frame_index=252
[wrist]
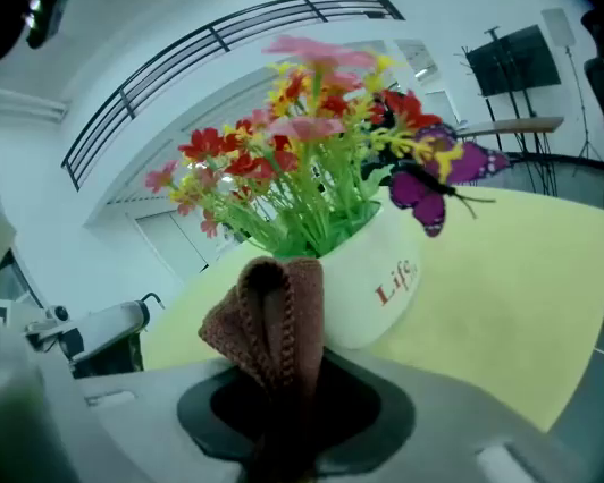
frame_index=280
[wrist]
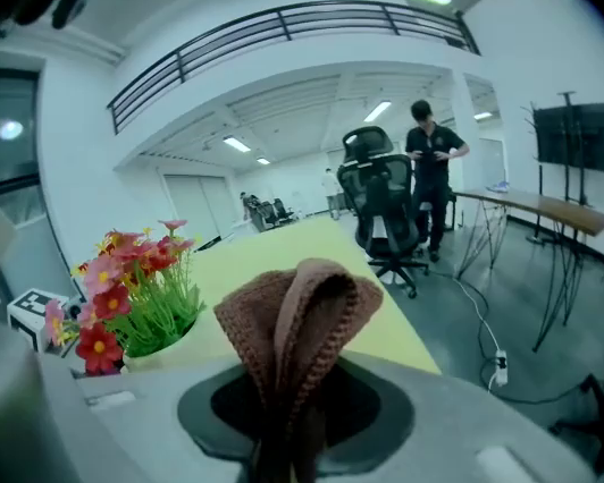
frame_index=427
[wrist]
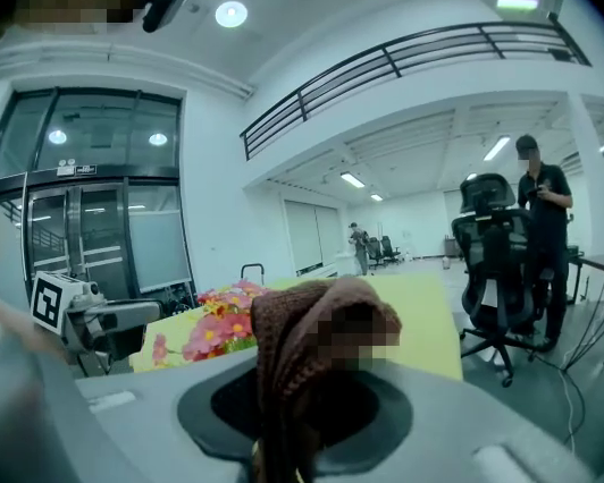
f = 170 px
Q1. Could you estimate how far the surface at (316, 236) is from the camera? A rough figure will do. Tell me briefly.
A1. Maybe 562 cm.

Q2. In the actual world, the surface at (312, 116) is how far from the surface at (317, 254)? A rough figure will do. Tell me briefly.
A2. Around 397 cm.

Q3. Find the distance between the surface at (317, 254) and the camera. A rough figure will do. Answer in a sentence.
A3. It's roughly 556 cm from the lens.

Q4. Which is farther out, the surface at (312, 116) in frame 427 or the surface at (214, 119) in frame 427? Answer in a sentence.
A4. It's the surface at (214, 119) in frame 427.

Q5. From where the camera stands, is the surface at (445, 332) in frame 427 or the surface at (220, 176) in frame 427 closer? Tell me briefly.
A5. The surface at (445, 332) in frame 427, I think.

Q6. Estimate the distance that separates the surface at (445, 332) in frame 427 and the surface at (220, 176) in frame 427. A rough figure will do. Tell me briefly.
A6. Around 364 cm.

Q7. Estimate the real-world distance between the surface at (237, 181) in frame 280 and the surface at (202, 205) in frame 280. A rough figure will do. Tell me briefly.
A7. roughly 226 cm

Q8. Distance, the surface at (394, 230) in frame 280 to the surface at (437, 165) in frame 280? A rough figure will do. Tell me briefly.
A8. Straight line: 93 cm.

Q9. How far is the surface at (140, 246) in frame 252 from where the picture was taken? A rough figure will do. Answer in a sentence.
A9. Its depth is about 258 cm.

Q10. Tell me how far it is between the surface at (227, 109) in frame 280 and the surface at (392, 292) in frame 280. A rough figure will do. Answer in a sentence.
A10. My estimate is 336 cm.

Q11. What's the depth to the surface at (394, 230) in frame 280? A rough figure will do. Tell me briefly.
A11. Somewhere near 110 cm.

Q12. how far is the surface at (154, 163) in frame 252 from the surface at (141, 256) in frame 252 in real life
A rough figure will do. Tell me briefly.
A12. ~172 cm

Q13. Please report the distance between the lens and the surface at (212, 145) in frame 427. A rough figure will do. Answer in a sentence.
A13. It's roughly 293 cm from the lens.

